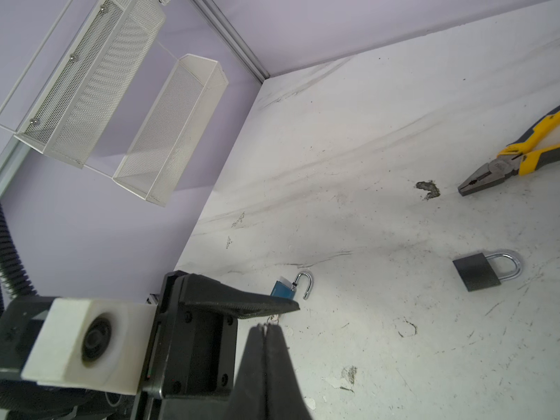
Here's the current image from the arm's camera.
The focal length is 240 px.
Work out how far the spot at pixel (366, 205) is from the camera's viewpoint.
~375 millimeters
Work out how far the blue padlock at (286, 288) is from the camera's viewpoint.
~391 millimeters
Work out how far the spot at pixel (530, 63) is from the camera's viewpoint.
~315 millimeters
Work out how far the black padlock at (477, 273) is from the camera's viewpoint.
~263 millimeters
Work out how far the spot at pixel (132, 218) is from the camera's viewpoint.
~587 millimeters
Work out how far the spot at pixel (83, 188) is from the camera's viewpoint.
~505 millimeters
